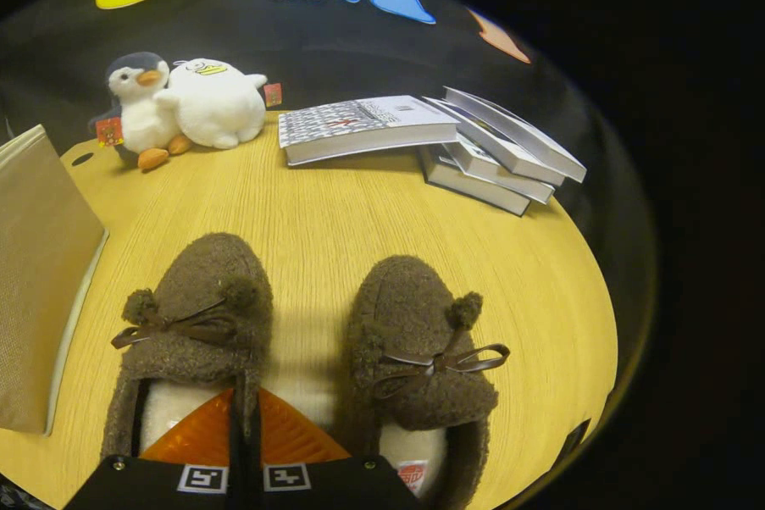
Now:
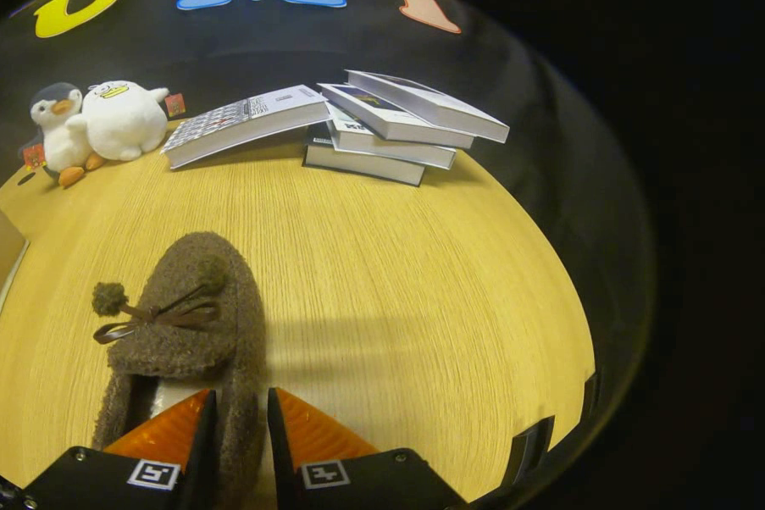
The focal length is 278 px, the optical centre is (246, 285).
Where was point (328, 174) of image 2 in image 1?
[447, 195]
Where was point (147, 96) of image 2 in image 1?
[247, 80]
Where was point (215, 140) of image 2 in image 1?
[343, 142]
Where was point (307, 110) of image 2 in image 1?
[439, 128]
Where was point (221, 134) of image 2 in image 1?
[351, 137]
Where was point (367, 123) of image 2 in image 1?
[490, 151]
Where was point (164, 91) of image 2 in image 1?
[262, 79]
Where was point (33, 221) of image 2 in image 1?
[110, 208]
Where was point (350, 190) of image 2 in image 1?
[476, 216]
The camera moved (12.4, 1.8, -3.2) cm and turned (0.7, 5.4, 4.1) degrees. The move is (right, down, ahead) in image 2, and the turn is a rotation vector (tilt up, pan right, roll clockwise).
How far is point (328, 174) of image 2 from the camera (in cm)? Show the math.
Same point in image 1: (447, 195)
Lens distortion: too large to triangulate
Estimated depth ~ 32.0 cm
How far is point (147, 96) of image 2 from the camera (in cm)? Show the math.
Same point in image 1: (247, 80)
Lens distortion: too large to triangulate
Estimated depth ~ 36.7 cm
